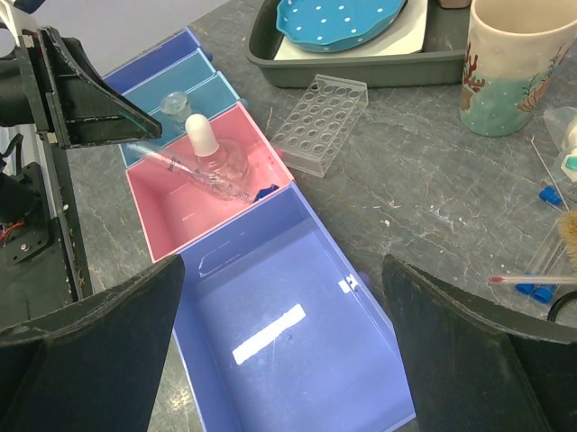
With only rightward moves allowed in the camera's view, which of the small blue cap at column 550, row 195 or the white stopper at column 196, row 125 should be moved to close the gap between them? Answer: the white stopper
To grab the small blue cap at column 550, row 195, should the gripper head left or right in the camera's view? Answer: right
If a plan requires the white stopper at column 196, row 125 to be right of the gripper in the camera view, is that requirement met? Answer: no
